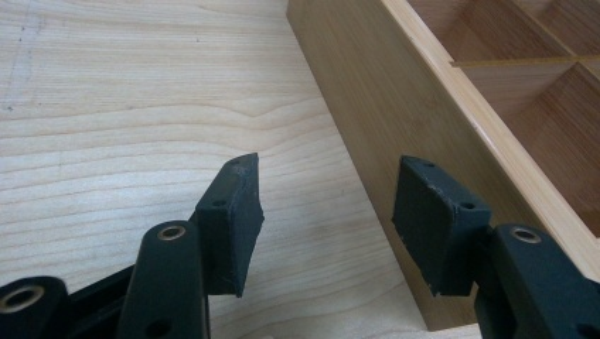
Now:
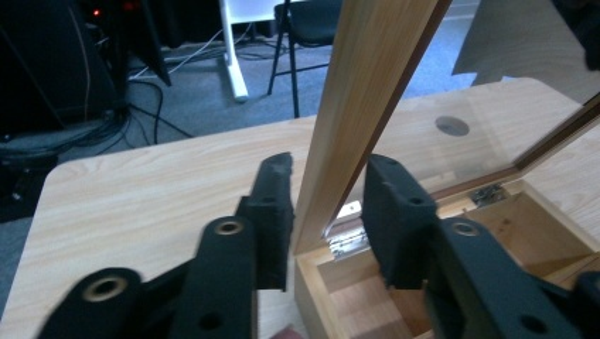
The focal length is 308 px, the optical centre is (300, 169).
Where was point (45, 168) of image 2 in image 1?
out of view
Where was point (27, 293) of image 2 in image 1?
out of view
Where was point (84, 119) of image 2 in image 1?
out of view
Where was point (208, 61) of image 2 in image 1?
out of view
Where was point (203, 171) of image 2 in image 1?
out of view
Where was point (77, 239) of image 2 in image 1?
out of view
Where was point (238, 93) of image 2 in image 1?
out of view
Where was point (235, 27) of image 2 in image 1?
out of view
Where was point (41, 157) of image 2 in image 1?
out of view
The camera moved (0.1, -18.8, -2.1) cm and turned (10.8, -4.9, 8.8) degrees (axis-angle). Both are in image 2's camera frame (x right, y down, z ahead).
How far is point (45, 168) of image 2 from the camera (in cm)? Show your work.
Same point in image 1: out of view, so can't triangulate
Estimated depth: about 118.9 cm
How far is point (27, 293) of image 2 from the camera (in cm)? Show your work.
Same point in image 1: out of view, so can't triangulate
Estimated depth: about 27.5 cm
